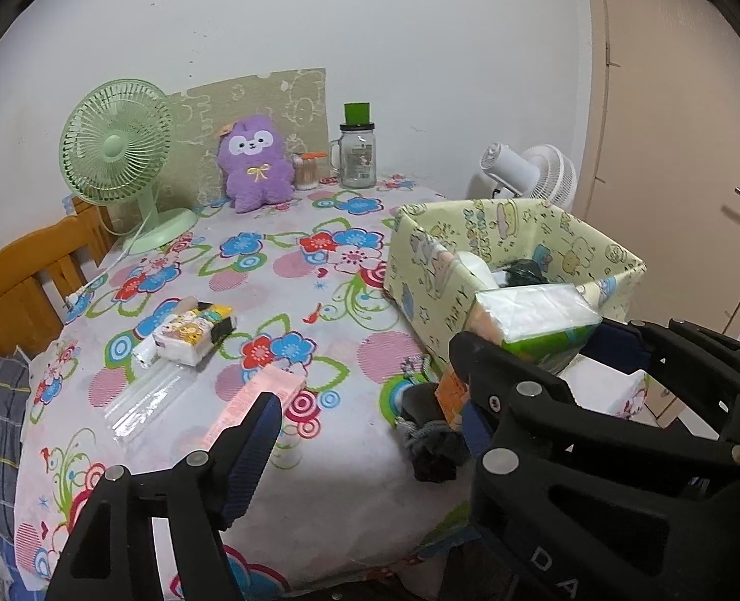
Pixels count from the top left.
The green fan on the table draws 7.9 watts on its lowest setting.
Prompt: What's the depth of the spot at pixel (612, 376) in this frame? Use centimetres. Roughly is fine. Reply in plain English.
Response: Looks like 23 cm.

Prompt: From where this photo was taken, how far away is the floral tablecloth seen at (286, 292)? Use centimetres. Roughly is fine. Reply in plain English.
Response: 34 cm.

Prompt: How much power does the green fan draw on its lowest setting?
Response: It draws 7.9 watts on its lowest setting.

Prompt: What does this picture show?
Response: A black robotic gripper reaches over a table with a patterned cover, holding a small plastic-wrapped pack near a fabric bin, with a fan, a plush toy and a glass jar towards the back.

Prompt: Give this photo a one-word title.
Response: Tabletop

